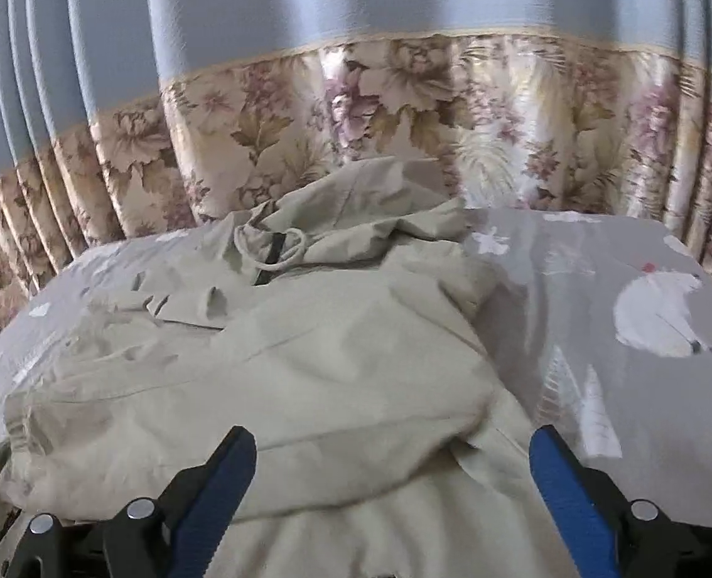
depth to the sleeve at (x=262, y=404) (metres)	0.23
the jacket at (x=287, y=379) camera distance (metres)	0.23
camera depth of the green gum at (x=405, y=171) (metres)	Not in this picture.
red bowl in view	NO.
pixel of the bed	(x=670, y=429)
